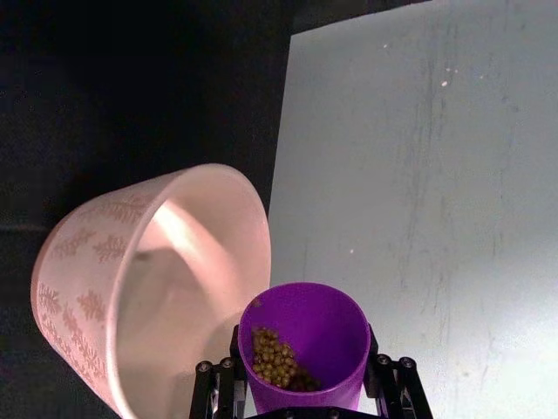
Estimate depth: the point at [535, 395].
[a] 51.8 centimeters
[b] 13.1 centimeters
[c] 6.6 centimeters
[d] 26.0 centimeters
a
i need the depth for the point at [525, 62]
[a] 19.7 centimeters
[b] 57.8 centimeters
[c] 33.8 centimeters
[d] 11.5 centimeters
b
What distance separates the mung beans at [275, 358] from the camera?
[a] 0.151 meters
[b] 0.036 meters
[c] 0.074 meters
a
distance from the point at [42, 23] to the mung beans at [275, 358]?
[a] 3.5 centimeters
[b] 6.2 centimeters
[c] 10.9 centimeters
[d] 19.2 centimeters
d
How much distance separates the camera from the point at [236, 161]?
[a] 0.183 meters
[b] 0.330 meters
b
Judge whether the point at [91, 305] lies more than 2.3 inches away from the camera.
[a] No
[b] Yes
b
